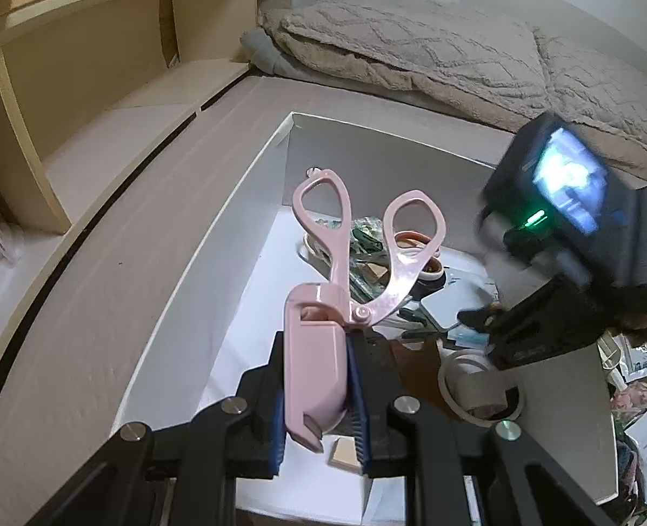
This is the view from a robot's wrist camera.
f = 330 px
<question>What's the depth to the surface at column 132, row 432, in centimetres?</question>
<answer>About 6.4 cm.</answer>
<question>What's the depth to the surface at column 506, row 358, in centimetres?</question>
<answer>About 19.3 cm.</answer>
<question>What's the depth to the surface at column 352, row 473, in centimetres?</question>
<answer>About 19.8 cm.</answer>
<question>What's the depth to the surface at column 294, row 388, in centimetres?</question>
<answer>About 8.9 cm.</answer>
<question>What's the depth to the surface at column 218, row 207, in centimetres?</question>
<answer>About 38.1 cm.</answer>
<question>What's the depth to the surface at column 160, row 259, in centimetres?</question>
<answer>About 32.3 cm.</answer>
